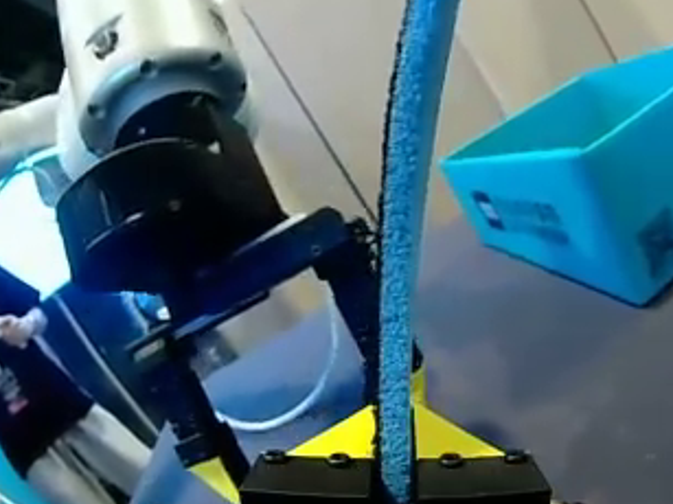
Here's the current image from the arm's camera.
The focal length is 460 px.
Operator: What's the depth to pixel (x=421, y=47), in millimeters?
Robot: Pixel (x=421, y=47) sits about 66 mm away.
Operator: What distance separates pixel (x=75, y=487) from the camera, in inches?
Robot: Somewhere near 43 in.
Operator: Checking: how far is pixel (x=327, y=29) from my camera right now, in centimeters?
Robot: Roughly 170 cm.
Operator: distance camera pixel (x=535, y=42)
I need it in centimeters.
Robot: Close to 166 cm.
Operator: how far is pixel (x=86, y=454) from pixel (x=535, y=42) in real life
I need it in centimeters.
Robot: About 226 cm.
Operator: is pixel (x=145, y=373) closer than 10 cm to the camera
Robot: Nope.
